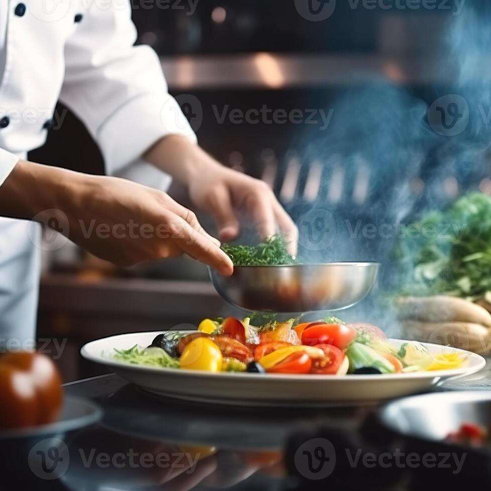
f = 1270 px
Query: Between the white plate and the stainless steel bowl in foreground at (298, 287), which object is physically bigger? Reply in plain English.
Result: The white plate, in real size.
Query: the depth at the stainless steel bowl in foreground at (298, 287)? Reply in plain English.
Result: Somewhere near 1109 millimetres.
